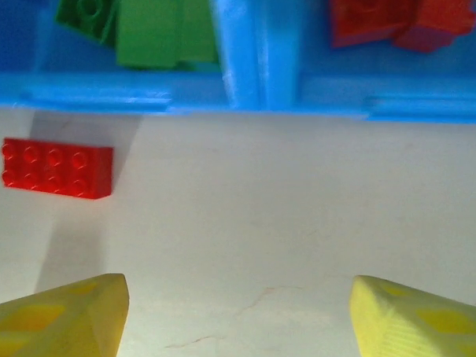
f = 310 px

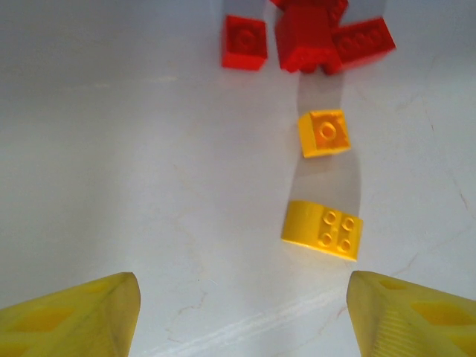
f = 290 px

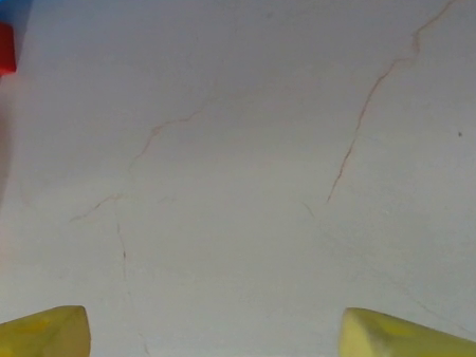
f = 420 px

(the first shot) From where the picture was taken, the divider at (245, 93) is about 117 mm away.
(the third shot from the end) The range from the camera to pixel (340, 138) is 174 mm.
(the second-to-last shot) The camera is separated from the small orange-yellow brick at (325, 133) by 220 mm.
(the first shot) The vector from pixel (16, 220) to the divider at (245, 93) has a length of 196 mm.
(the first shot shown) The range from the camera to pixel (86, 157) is 176 mm.
